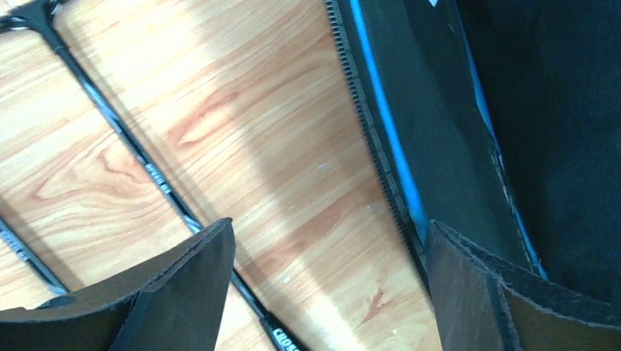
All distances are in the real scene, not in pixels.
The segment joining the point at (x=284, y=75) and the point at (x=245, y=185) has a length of 7.5 cm.
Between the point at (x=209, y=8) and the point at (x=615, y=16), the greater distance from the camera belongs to the point at (x=209, y=8).
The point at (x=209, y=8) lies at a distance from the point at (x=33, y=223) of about 16.4 cm.
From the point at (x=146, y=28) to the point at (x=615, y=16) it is 24.4 cm.
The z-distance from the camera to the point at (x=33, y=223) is 23.0 cm.
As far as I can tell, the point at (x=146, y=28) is 24.9 cm from the camera.
